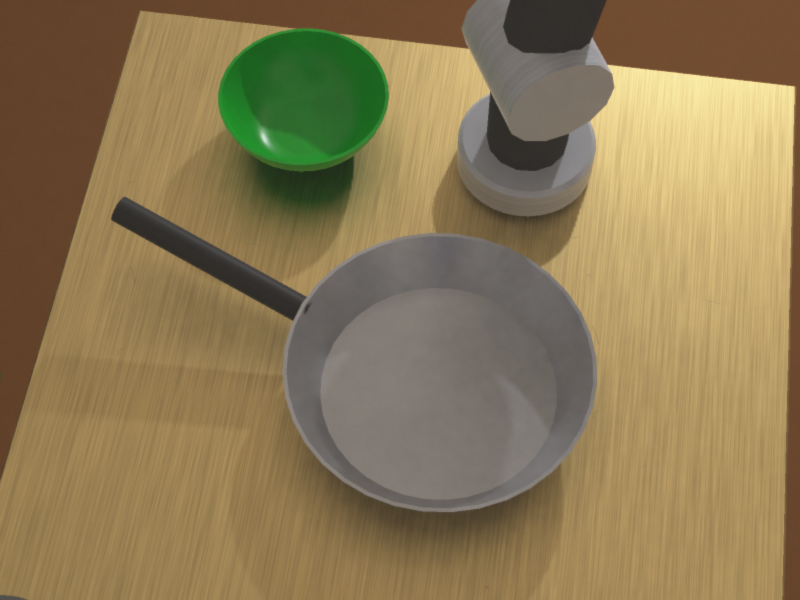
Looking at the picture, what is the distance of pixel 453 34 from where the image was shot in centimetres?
256.2

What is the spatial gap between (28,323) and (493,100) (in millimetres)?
1225

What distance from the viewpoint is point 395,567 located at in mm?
1158

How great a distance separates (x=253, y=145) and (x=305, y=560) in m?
0.37

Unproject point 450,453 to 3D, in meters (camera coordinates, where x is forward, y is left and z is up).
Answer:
(1.200, -0.039, -0.118)

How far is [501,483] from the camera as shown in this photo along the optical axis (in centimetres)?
118.7

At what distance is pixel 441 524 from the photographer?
117.5 cm

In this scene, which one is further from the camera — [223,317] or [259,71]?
[259,71]

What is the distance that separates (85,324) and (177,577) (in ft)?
0.76

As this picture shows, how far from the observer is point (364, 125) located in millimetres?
1340

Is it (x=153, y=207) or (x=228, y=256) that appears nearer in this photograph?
(x=228, y=256)

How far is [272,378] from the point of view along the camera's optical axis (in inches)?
48.67

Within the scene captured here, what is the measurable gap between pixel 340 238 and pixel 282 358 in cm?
12.1

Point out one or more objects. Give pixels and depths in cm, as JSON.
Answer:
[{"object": "bowl", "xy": [303, 98], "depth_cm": 137.0}]

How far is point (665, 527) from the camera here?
117.4 cm

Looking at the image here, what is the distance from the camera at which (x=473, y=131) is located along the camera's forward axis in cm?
131.4

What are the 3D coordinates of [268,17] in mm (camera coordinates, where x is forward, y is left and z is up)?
(2580, 217, 466)

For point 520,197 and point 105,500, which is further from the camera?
point 520,197
